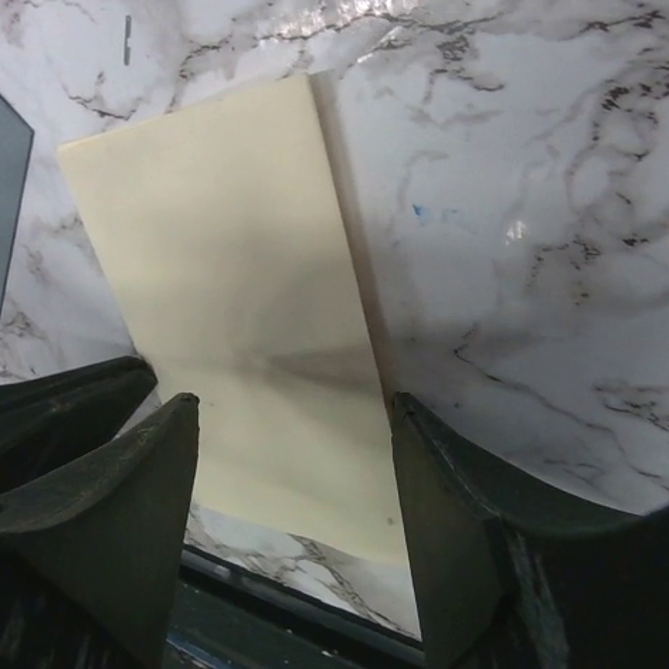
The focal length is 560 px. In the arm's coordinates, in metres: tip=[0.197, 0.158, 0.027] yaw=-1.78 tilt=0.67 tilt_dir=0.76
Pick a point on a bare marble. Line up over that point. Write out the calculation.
Bare marble: at (547, 152)
Spot straight below the gripper: (325, 378)
Offset right in the image ≈ 0.049 m
Offset up in the image ≈ 0.069 m
Image right, in the arm's axes = (cos(yaw), sin(yaw)) = (cos(-1.78), sin(-1.78)) = (-0.208, -0.978)
Image up, in the arm's axes = (-sin(yaw), cos(yaw)) = (0.978, -0.208)
Move = offset right · image right + offset up · image up = 0.049 · (-0.208, -0.978) + 0.069 · (0.978, -0.208) = (0.057, -0.062) m
Goal = tip + move = (0.197, 0.158) + (0.057, -0.062) = (0.254, 0.096) m
Length of the move = √(0.057² + (-0.062)²) = 0.084 m
Already lined up (within 0.02 m)? 0.084 ≥ 0.02, so no
